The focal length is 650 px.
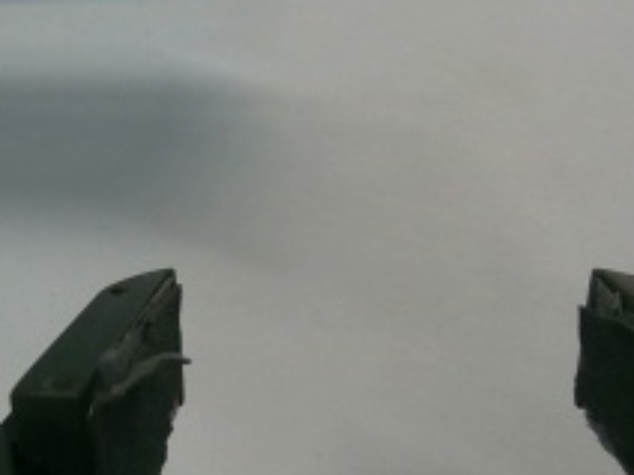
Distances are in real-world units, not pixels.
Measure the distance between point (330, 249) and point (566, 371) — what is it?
74mm

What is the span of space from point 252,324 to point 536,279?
81 millimetres

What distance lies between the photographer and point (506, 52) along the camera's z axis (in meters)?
0.221

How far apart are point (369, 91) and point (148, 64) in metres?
0.079

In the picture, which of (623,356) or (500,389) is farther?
(500,389)

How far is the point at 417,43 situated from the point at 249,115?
0.206 ft

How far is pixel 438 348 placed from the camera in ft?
0.575

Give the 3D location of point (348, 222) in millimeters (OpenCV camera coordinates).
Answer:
(10, -4, 196)

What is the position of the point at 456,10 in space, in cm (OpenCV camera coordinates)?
(4.9, -7.9, 23.2)

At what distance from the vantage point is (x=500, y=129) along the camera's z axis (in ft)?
0.678

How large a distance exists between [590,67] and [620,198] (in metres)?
0.050

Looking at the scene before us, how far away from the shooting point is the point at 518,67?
218 millimetres

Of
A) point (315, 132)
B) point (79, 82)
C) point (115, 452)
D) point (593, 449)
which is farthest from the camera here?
point (79, 82)

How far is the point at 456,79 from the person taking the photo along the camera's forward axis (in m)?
0.218

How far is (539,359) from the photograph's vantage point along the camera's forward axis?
171mm

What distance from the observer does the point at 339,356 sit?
17.7cm

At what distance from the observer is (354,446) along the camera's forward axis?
165 mm

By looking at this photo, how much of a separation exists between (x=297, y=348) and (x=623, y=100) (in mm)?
130

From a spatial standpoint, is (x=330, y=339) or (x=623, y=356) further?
(x=330, y=339)

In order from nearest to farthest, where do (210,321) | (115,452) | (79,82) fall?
(115,452)
(210,321)
(79,82)

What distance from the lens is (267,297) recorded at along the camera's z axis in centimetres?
18.7

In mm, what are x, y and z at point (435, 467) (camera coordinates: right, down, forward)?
(30, 58, 161)

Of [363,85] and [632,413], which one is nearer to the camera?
[632,413]
